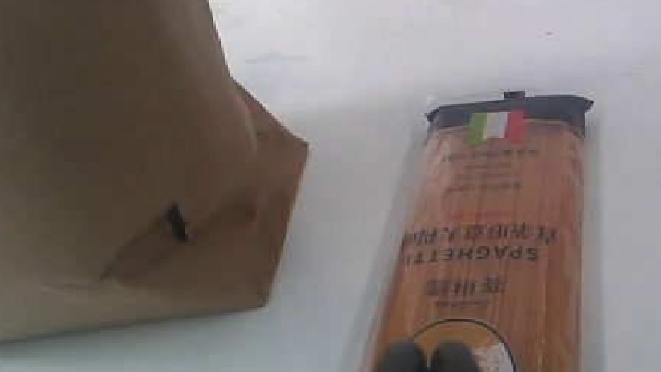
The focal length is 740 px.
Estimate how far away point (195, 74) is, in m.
0.358
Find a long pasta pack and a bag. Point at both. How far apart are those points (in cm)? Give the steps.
Long pasta pack: at (486, 265), depth: about 35.4 cm
Bag: at (114, 185), depth: about 33.2 cm
Difference in the image plane: about 17.1 cm
Depth difference = 35.4 - 33.2 = 2.2 cm
Total distance = sqrt(difference in the image plane^2 + depth difference^2) = sqrt(17.1^2 + 2.2^2) = 17.2 cm
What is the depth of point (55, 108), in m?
0.298
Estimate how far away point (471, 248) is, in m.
0.368
